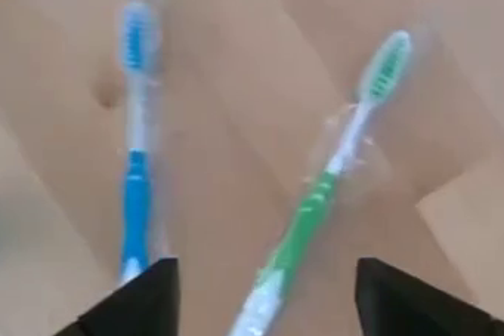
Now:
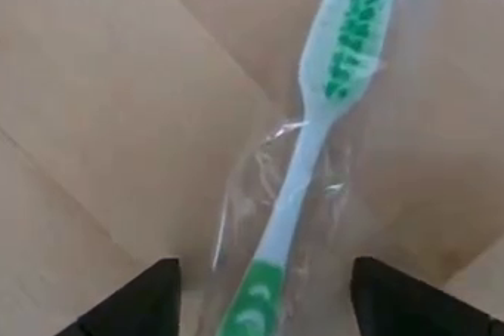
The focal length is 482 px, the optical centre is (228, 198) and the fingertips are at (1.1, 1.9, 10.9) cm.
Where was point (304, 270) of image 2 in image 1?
[348, 180]
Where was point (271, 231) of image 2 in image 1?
[334, 157]
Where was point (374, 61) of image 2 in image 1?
[394, 82]
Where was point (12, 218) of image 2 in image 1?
[209, 133]
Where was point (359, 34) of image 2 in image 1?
[389, 70]
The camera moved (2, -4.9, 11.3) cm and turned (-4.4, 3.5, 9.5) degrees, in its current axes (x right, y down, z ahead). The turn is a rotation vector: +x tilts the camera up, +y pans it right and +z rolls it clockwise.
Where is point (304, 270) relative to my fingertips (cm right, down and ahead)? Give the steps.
In image 1: (348, 180)
Lens distortion: small
With the camera's turn undone = (348, 180) rotated by (4.4, -3.5, -9.5) degrees = (310, 126)
Disparity in y = 126 - 270 = -144 px
Pixels from centre = 126 - 198 = -72 px
Depth = (focal length * move down - pixels from centre * move ahead) / disparity = (482 * (-4.9) - (-72) * 11.3) / (-144) = (-2361.8 - (-813.6)) / (-144) = -1548.2 / (-144) = 10.8 cm
Right of the camera = (x - centre x) * depth / focal length = (304 - 228) * 10.8 / 482 = 1.7 cm
Down from the camera = (y - centre y) * depth / focal length = (270 - 198) * 10.8 / 482 = 1.6 cm
From the fingertips = (right, down, depth) - fingertips = (1.7, 1.6, 10.8) - (1.1, 1.9, 10.9) = (0.6, -0.3, -0.1) cm
Between the fingers? yes
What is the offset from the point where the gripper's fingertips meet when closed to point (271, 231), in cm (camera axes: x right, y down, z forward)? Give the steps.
In image 1: (334, 157)
Lens distortion: small
With the camera's turn undone = (334, 157) rotated by (4.4, -3.5, -9.5) degrees = (293, 106)
Disparity in y = 106 - 231 = -125 px
Pixels from centre = 106 - 198 = -92 px
Depth = (focal length * move down - pixels from centre * move ahead) / disparity = (482 * (-4.9) - (-92) * 11.3) / (-125) = (-2361.8 - (-1039.6)) / (-125) = -1322.2 / (-125) = 10.6 cm
Right of the camera = (x - centre x) * depth / focal length = (271 - 228) * 10.6 / 482 = 0.9 cm
Down from the camera = (y - centre y) * depth / focal length = (231 - 198) * 10.6 / 482 = 0.7 cm
From the fingertips = (right, down, depth) - fingertips = (0.9, 0.7, 10.6) - (1.1, 1.9, 10.9) = (-0.2, -1.2, -0.3) cm
Between the fingers? maybe
